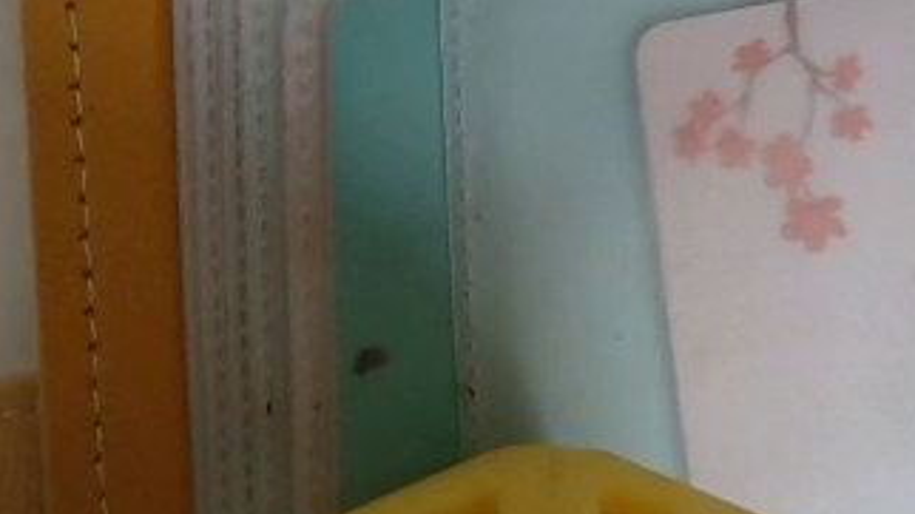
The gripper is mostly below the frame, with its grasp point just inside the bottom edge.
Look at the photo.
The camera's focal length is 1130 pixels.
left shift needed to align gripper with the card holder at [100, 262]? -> yes
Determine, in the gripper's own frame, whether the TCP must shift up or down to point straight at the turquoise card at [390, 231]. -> up
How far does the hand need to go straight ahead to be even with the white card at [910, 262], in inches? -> 0.7 inches
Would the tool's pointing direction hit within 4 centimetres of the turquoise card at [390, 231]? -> yes
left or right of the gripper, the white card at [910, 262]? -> right
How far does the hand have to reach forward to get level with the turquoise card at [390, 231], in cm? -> 0.6 centimetres
